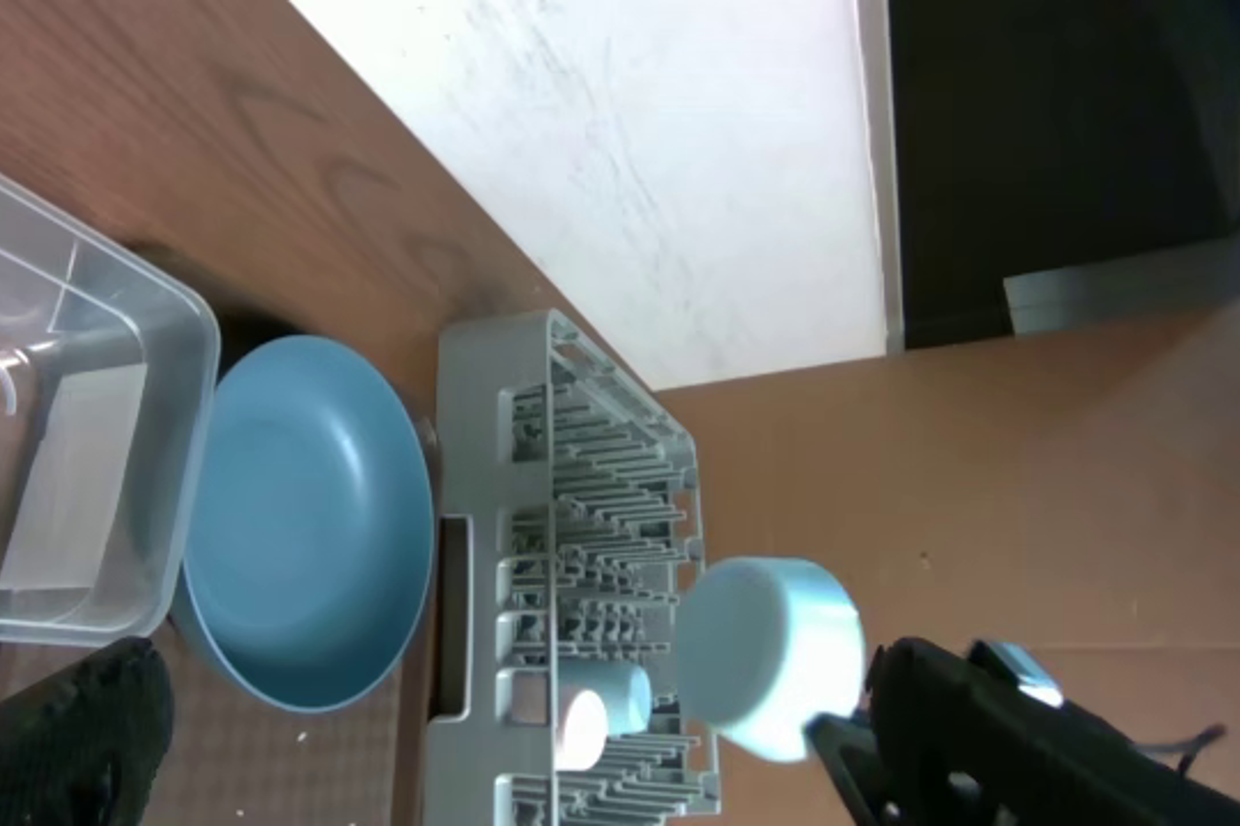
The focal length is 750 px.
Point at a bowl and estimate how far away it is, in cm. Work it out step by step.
Location: (765, 655)
Edge pixels: (771, 558), (771, 760)
Span in the image = 760 - 558 = 202 px
Actual span: about 11.0 cm
Distance = focal length * actual span / span in the image = 750 * 11.0 / 202 = 40.8 cm
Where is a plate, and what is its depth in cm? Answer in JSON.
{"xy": [306, 517], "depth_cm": 46.0}
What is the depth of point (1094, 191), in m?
0.752
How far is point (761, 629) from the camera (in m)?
0.407
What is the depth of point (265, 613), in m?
0.419
